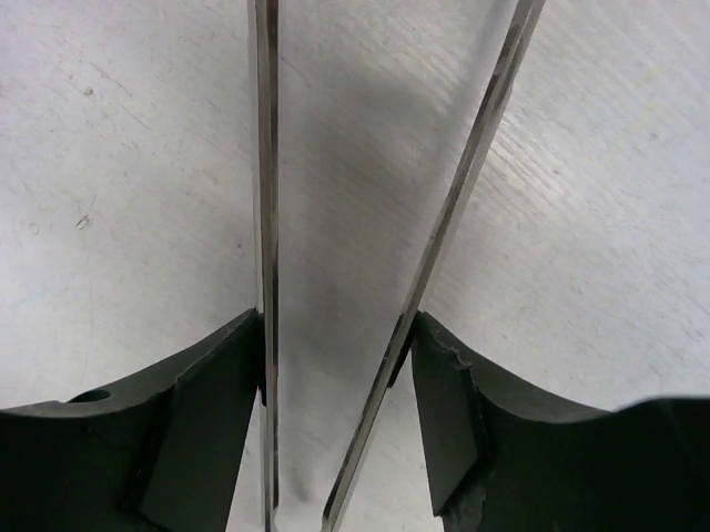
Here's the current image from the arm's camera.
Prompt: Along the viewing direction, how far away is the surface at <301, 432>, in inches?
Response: 7.1 in from the camera.

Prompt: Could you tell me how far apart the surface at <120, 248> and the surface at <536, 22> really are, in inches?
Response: approx 6.2 in

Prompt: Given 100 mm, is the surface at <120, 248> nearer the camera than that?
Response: No

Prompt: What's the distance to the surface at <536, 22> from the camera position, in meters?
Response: 0.128 m or so.

